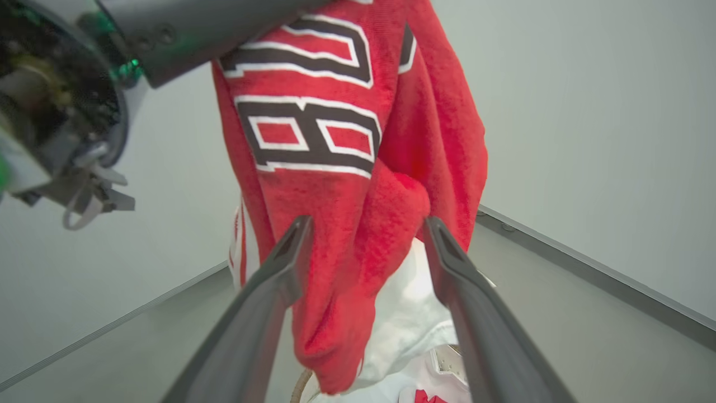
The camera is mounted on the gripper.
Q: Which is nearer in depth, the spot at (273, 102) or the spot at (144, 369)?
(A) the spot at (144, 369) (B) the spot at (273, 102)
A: B
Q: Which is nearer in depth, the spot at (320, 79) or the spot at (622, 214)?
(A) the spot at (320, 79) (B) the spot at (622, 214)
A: A
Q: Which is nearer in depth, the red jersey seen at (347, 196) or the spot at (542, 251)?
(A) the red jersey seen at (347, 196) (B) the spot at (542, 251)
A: A
